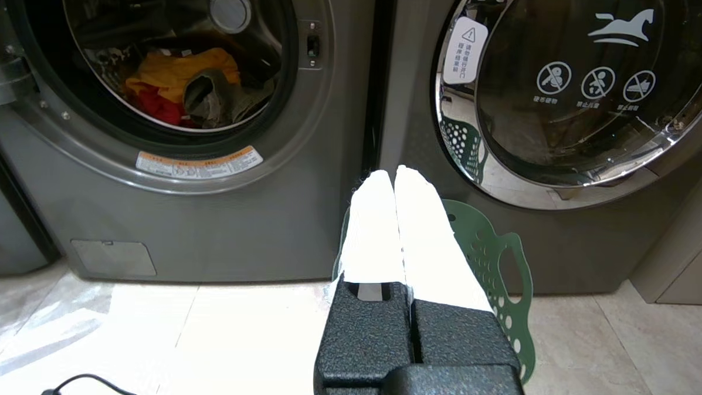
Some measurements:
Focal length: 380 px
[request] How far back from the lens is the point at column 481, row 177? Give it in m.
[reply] Roughly 0.719m from the viewpoint.
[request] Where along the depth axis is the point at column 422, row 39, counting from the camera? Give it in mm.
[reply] Depth: 577mm.
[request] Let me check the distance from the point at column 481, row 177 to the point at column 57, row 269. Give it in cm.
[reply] I get 102.2cm.
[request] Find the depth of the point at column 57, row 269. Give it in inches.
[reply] Maybe 37.7in.
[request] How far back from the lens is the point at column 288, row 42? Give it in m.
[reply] Its depth is about 0.637m.
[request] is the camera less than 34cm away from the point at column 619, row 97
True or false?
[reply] false
